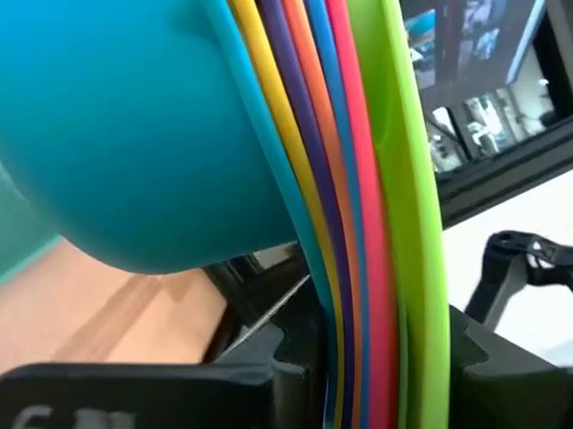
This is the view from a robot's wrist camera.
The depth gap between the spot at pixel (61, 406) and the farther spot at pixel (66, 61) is 4.1 centimetres.
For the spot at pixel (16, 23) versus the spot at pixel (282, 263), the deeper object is the spot at pixel (282, 263).
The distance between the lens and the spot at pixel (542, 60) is 271.3 centimetres.
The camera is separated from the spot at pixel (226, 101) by 7.4 centimetres.
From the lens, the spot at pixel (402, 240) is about 6.7 centimetres away.
